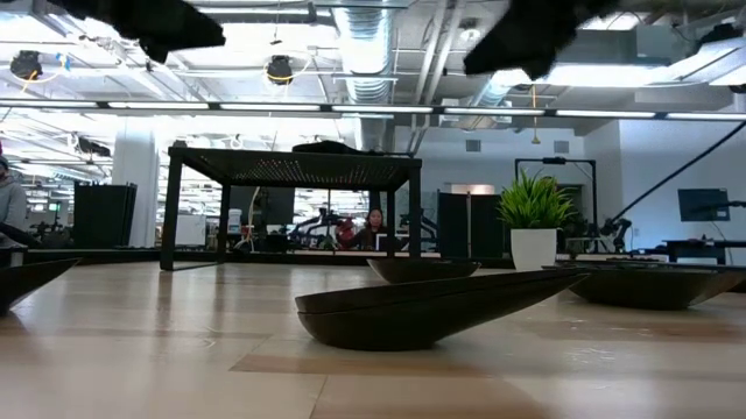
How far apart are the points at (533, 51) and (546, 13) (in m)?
0.055
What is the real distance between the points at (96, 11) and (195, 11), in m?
0.091
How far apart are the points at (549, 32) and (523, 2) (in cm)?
3.6
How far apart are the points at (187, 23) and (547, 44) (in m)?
0.362
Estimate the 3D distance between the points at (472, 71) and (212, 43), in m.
0.280
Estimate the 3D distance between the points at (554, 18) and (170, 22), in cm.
35.1
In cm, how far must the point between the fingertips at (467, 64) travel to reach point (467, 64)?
0.8
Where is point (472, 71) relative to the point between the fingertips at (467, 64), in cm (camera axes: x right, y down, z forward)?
0.6, 0.4, 0.6
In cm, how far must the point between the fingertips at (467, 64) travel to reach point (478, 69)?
1.3
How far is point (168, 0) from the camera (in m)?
0.371
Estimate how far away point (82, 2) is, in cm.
36.1
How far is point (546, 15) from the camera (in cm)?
31.6
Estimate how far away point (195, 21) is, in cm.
38.1
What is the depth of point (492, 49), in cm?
34.3
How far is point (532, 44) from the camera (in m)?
0.336
